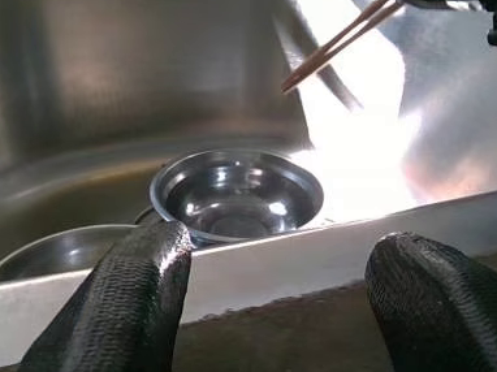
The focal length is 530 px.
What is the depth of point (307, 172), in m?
0.507
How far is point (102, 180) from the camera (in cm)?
53.3
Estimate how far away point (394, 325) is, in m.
0.096
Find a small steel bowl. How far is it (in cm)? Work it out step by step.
Location: (232, 195)
Edge pixels: (151, 202), (321, 189)
Size in pixels = √((321 − 151)² + (202 − 189)²) = 170 px
Real size ≈ 15.7 cm
Distance from the camera = focal length × real size / size in pixels = 530 × 15.7 / 170 = 48.9 cm
